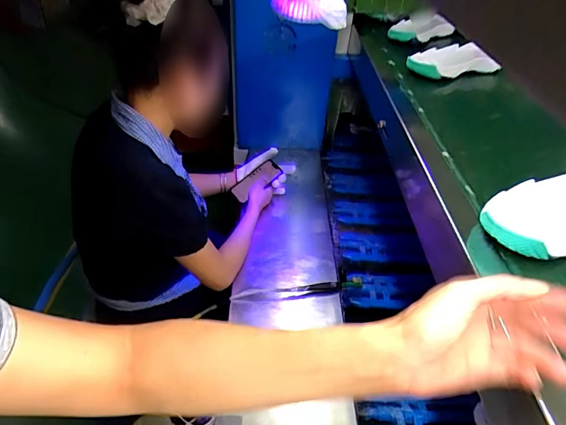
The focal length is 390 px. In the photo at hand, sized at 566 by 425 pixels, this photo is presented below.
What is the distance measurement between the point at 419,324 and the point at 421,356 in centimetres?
2.1

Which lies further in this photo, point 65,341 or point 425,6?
point 425,6

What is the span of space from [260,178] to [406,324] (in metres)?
0.83

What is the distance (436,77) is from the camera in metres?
0.79

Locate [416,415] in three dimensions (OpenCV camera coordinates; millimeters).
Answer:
(236, 359, 696)

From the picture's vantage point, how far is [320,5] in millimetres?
583

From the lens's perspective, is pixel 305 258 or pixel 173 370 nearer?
pixel 173 370

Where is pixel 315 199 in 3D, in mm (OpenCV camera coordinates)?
(123, -46, 1509)

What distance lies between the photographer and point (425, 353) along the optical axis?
0.899ft

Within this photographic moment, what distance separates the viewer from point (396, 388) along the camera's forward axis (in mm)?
286

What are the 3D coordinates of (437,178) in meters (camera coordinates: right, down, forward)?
(0.399, -0.087, 1.029)

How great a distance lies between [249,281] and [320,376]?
0.60m

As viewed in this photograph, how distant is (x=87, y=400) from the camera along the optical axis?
1.007 feet

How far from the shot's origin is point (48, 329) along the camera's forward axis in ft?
0.89

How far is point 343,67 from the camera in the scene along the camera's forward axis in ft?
3.77

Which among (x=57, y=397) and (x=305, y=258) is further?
(x=305, y=258)

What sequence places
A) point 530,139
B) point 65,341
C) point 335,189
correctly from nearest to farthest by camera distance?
point 65,341
point 530,139
point 335,189

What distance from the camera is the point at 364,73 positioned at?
1.15 m

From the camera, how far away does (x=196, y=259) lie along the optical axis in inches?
29.77

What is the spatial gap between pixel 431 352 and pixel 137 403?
0.794 ft

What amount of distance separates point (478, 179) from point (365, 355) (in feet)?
1.17

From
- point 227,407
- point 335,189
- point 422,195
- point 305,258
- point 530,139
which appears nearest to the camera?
point 227,407

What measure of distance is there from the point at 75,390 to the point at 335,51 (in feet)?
3.33
